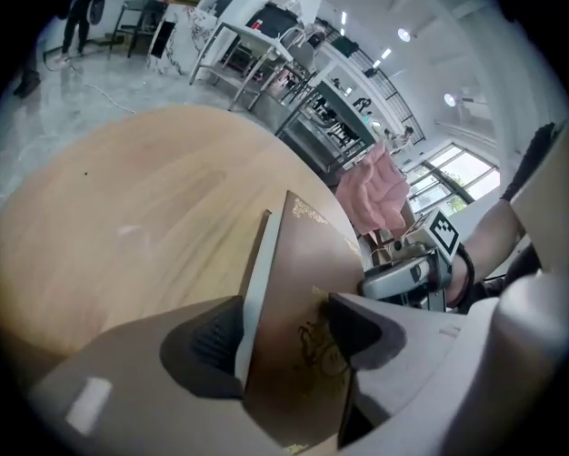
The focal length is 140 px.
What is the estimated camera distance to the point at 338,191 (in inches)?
45.33

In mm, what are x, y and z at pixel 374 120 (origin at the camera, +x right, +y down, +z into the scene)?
(4399, -5327, 4987)

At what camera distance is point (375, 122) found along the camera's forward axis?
497.6 cm

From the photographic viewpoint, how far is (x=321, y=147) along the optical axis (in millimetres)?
1444

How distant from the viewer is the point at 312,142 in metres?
1.436

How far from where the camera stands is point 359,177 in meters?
1.008

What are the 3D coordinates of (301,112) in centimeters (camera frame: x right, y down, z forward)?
(15.4, -107.5, 104.4)

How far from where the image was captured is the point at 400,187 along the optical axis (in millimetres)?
1169

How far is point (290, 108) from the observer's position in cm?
133.3

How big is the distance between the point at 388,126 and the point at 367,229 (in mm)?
7298

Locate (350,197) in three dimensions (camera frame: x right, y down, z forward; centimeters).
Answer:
(56.5, -26.7, 109.0)

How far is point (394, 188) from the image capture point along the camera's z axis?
3.939 feet

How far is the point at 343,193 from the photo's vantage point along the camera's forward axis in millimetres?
1126
